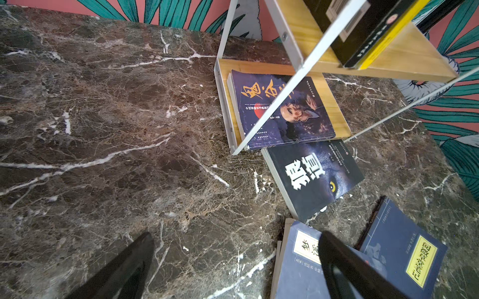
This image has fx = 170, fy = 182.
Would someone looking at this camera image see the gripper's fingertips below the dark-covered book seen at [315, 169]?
Yes.
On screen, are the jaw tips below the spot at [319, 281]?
No.
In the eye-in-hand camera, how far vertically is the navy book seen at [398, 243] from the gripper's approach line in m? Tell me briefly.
Target offset 0.231 m down.
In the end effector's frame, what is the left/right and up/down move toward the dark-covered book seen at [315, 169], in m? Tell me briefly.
Go 0.171 m to the right and 0.112 m down.
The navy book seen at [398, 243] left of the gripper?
No
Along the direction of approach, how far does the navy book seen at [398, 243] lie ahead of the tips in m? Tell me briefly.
0.153 m or so.
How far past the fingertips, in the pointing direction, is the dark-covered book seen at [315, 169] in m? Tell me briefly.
0.226 m forward.
